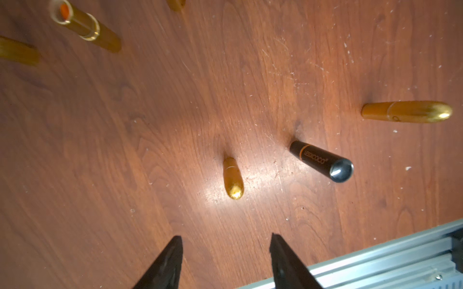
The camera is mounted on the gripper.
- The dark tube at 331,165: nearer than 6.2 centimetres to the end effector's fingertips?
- Nope
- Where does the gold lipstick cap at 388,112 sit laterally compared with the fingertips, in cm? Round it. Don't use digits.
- Seventeen centimetres to the right
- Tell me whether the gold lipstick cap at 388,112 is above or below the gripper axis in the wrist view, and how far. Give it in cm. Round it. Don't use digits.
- Four centimetres up
